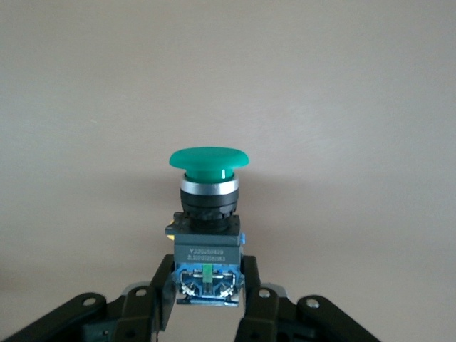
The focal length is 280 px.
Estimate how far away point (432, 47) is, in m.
0.28
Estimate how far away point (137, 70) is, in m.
0.31
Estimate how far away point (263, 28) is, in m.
0.29
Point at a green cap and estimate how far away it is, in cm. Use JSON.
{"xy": [206, 164], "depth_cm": 12.9}
